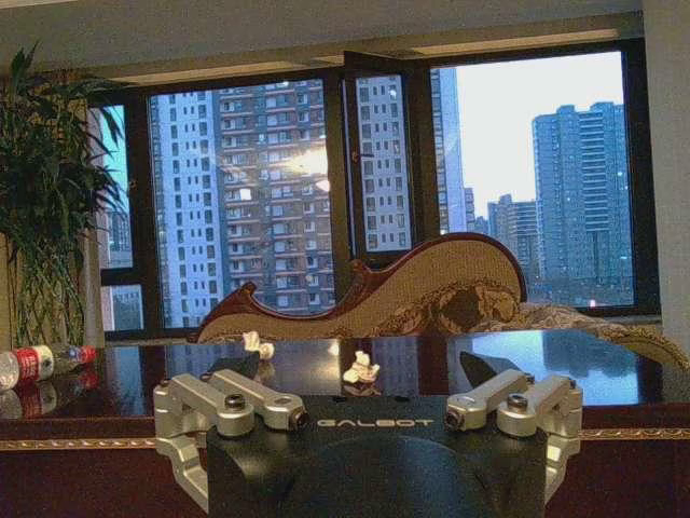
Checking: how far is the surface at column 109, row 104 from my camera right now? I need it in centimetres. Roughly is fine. 249 cm
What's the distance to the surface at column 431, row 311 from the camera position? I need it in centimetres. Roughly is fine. 172 cm
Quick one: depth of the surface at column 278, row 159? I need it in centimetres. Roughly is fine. 256 cm
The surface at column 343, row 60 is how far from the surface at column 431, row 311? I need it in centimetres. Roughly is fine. 155 cm
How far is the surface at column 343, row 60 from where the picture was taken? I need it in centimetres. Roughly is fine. 240 cm
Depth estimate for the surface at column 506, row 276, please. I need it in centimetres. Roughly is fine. 187 cm
